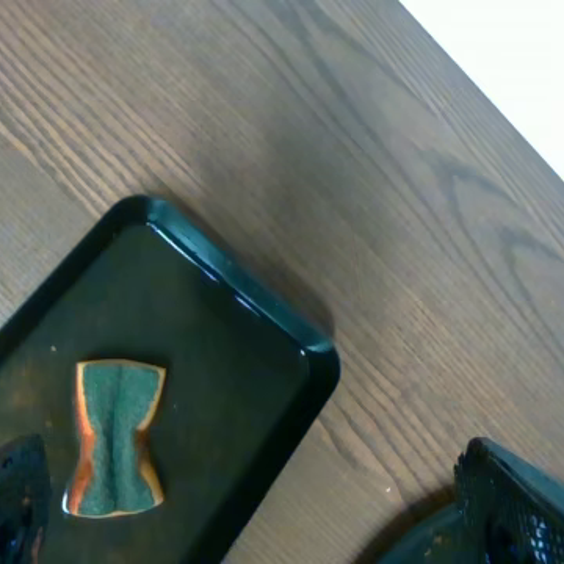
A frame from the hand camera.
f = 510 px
vertical offset of the sponge at pixel column 113, row 488 from the tool axis in the tool frame (inches)? Use a full sentence. From the hand camera's perspective, the sponge at pixel column 113, row 488 is offset from the gripper centerline by 6.7 inches down.
What is the depth gap between the gripper fingertips and the rectangular tray at pixel column 148, row 298, along the approach direction only (inches)? Use a full sentence. Counting only the direction the gripper points, the rectangular tray at pixel column 148, row 298 is ahead of the jaw tips by 9.5 inches.
Say the depth of the sponge at pixel column 113, row 488. [inches] Use a full sentence. Relative to the camera, the sponge at pixel column 113, row 488 sits at a depth of 11.9 inches.
Give me the side offset to the sponge at pixel column 113, row 488, measured from the fingertips. [inches] Use a full sentence. Relative to the jaws, the side-to-side position of the sponge at pixel column 113, row 488 is 3.3 inches left.
